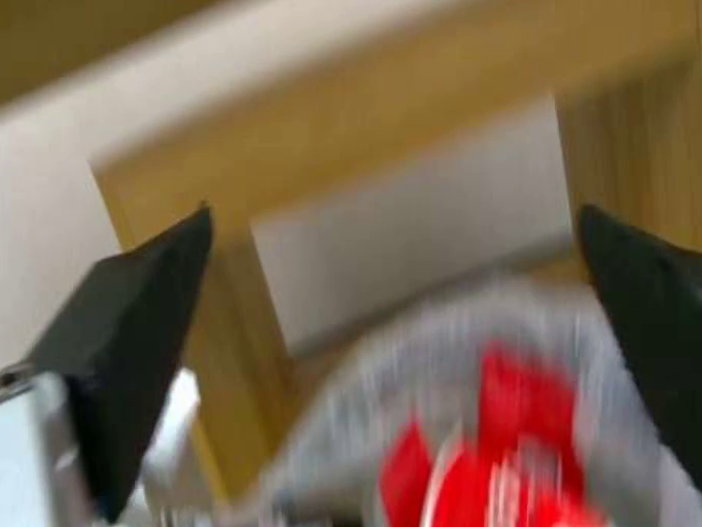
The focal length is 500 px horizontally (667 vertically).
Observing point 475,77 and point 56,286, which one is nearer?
point 475,77

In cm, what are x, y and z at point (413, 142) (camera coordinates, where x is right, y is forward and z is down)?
(6.2, 49.0, -9.0)

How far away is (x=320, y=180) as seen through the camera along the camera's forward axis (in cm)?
49.8

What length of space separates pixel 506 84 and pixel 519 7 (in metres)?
0.054

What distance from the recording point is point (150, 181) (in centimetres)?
49.4

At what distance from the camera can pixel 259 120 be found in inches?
19.07

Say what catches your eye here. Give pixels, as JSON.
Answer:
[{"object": "red wrappers", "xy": [502, 460]}]

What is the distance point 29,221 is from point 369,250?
70.6 centimetres

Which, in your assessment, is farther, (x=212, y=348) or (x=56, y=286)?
(x=56, y=286)

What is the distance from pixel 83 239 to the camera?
106.6cm

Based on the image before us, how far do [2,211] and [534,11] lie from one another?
42.03 inches

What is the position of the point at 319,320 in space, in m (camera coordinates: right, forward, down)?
(-0.067, 1.108, 0.092)

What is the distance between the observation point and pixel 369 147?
1.614ft

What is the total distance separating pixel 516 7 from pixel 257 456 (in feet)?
1.585

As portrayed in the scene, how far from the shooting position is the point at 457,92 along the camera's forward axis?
479mm

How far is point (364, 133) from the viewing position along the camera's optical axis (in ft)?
1.604

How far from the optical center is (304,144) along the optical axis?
49.1 centimetres
